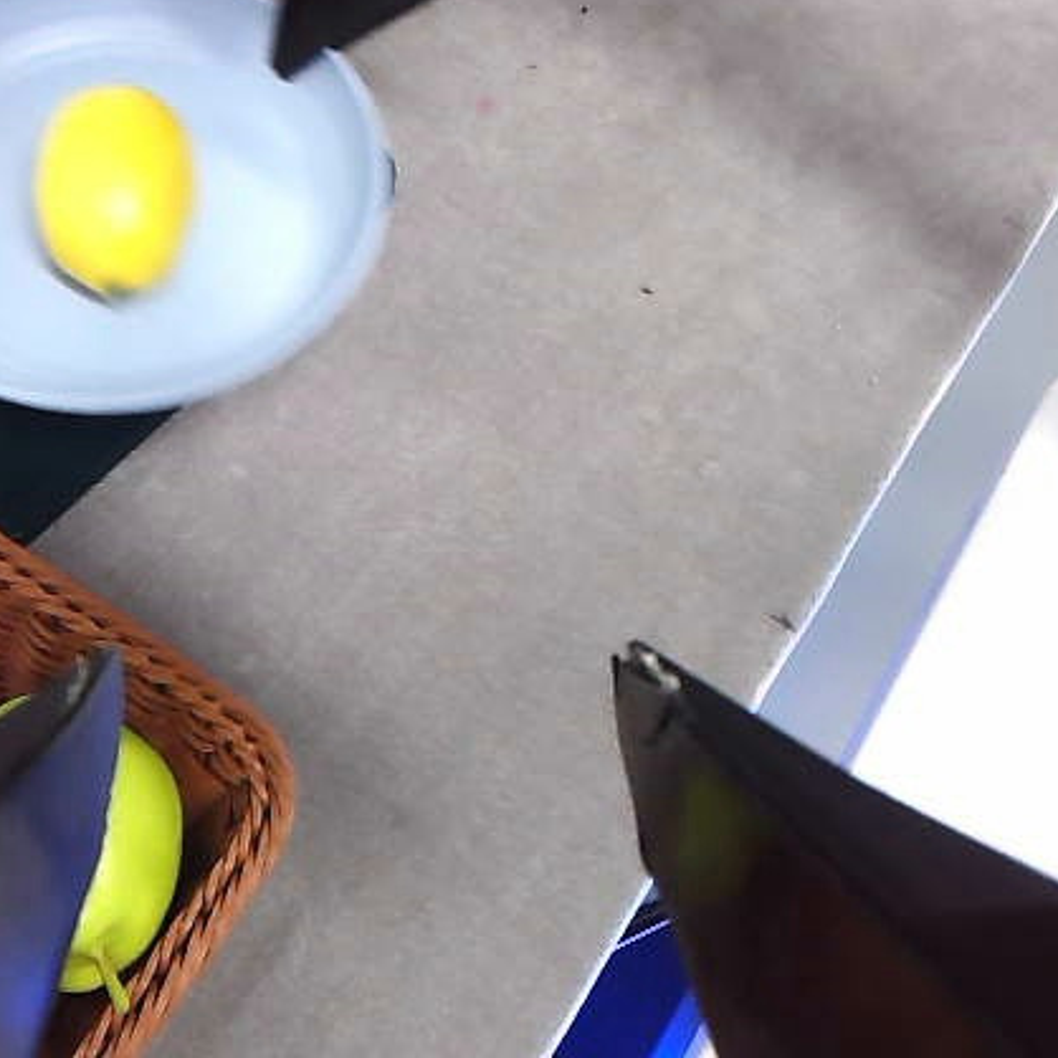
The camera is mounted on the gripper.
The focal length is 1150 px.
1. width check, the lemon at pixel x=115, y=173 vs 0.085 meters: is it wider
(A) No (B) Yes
(A) No
